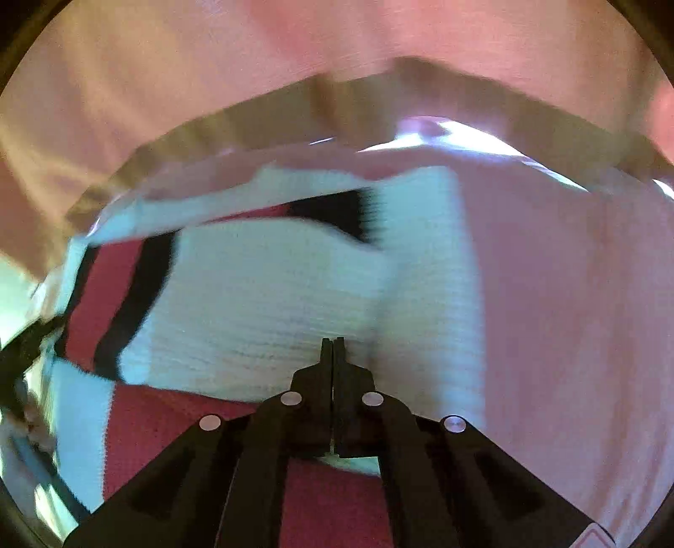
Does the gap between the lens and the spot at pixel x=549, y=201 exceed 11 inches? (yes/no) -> No.
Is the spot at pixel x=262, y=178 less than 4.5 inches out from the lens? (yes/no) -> No.
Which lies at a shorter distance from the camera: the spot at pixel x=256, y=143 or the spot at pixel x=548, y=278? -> spot at pixel x=548, y=278
